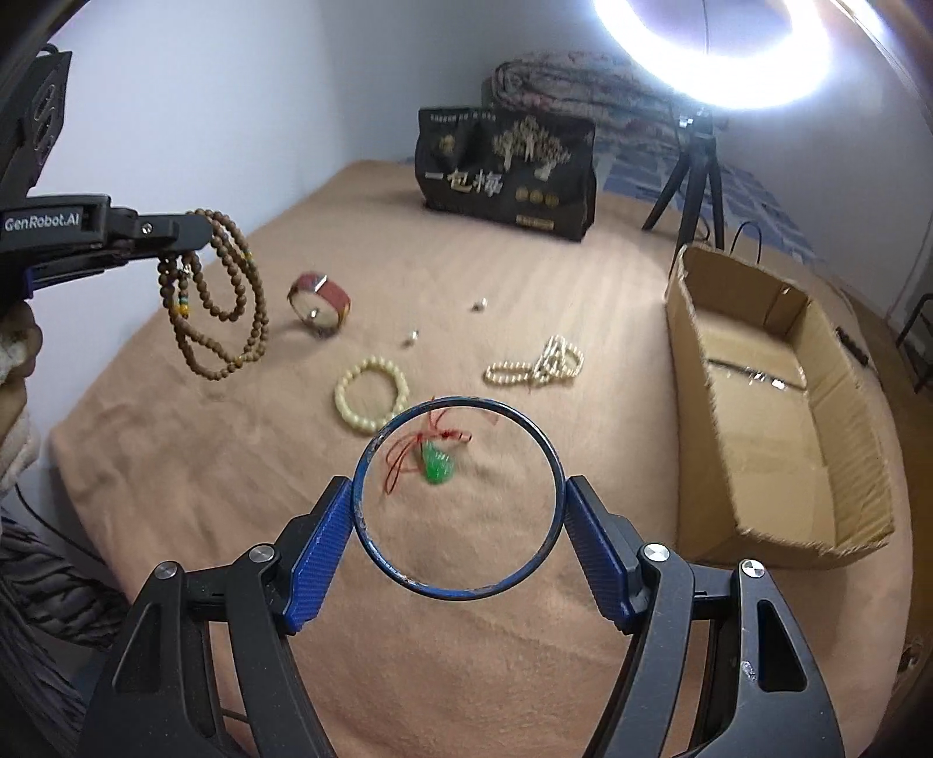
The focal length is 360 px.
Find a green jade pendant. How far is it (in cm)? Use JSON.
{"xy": [438, 464], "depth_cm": 21.1}
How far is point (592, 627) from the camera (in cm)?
14.6
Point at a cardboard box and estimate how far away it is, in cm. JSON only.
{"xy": [743, 388], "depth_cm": 22.5}
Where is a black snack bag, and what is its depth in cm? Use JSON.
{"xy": [497, 164], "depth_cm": 37.3}
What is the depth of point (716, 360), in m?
0.243
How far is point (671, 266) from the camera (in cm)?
35.3
